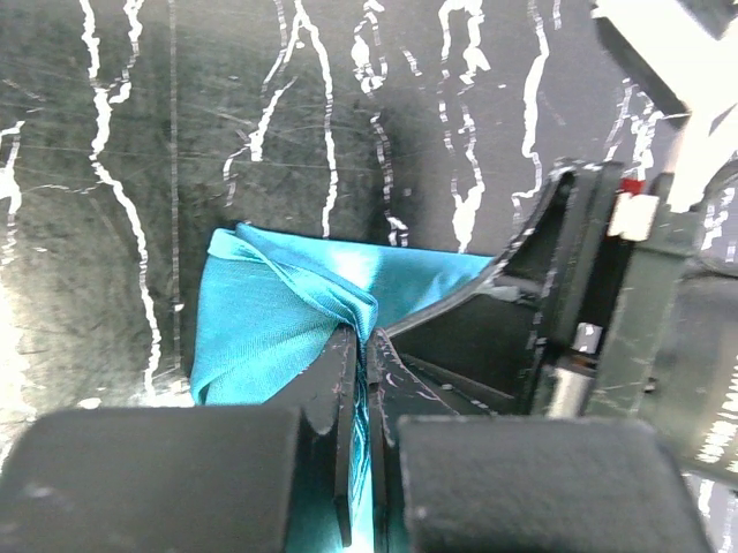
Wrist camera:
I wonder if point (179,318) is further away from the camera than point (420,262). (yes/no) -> No.
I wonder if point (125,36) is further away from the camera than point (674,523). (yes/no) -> Yes.
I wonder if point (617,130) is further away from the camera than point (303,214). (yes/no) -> Yes.
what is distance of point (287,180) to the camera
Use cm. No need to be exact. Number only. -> 17
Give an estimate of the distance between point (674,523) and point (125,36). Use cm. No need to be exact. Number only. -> 18
